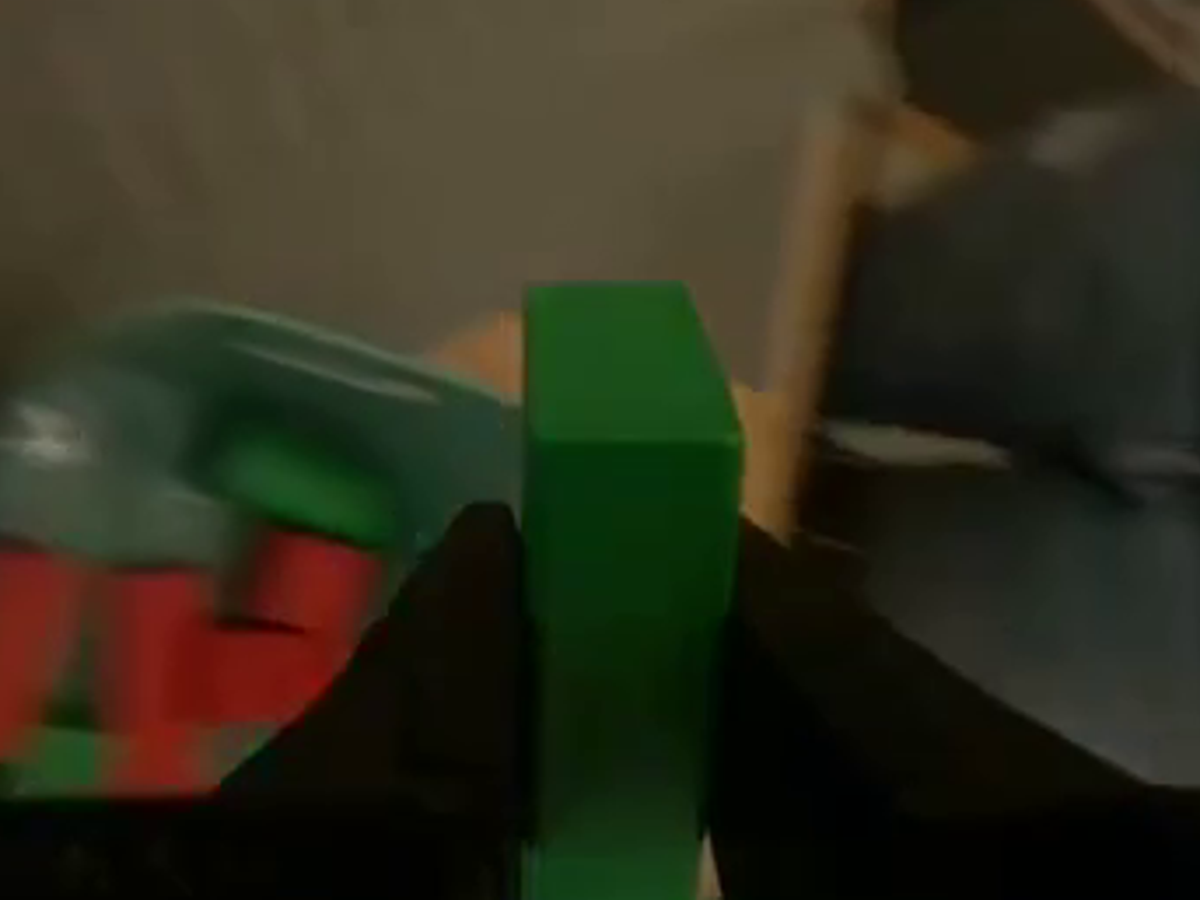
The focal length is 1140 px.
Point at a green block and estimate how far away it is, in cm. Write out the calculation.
Position in the image: (627, 404)
Opposite edges: (538, 631), (720, 632)
Apparent size = √((720 − 538)² + (632 − 631)²) = 182 px
Real size ≈ 1.3 cm
Distance from the camera = focal length × real size ÷ apparent size = 1140 × 1.3 ÷ 182 = 8.1 cm
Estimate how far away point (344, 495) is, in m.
0.395
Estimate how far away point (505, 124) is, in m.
0.473
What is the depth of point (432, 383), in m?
0.325
